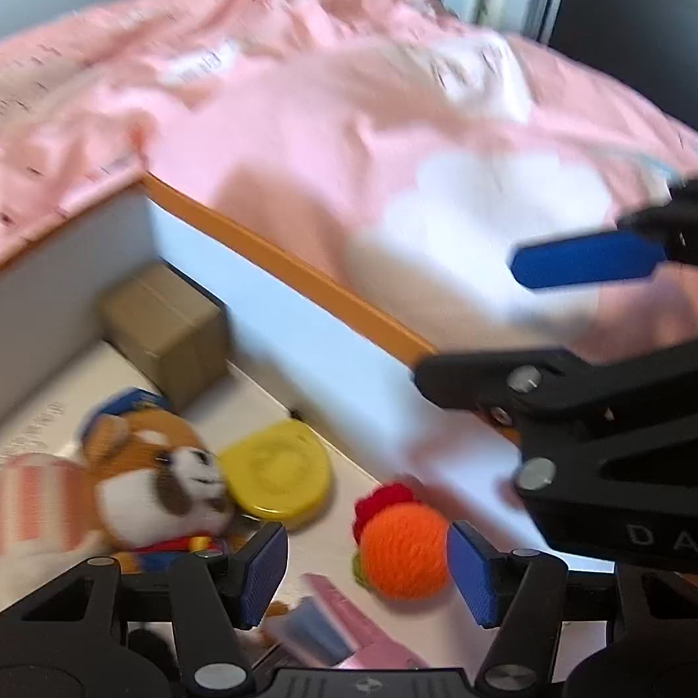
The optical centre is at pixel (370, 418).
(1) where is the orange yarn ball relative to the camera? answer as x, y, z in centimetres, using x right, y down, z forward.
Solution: (1.5, 5.3, 19.3)
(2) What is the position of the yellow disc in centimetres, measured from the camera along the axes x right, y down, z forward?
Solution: (-4.1, 2.5, 22.9)
